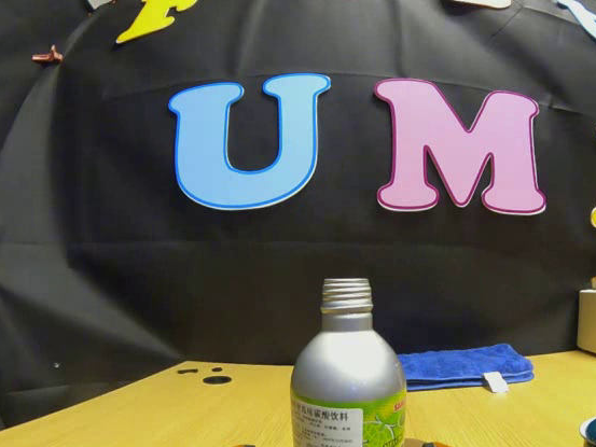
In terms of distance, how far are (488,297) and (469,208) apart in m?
0.20

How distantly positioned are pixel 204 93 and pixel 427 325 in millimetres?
701

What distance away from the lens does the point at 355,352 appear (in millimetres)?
150

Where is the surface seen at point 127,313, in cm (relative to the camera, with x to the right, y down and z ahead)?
(-37.4, 20.0, 65.8)

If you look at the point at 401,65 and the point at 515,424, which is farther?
the point at 401,65

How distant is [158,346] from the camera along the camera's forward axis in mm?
648

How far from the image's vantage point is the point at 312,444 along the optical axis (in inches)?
5.49

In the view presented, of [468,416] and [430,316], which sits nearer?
[468,416]

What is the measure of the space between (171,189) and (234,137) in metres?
0.17

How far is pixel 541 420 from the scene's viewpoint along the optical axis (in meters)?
0.29

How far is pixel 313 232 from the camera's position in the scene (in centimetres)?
62.1

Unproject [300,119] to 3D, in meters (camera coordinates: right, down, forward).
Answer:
(-0.001, -0.230, 0.638)

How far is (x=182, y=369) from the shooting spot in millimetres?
638

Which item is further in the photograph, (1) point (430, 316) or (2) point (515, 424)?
(1) point (430, 316)

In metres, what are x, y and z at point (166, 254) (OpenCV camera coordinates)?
(-0.264, 0.061, 0.655)

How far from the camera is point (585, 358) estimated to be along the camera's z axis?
0.48m

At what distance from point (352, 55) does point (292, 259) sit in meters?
0.49

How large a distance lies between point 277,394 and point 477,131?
65.9 cm

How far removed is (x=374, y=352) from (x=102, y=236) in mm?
706

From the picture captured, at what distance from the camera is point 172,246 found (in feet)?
2.15

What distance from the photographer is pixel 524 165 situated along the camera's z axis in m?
0.57
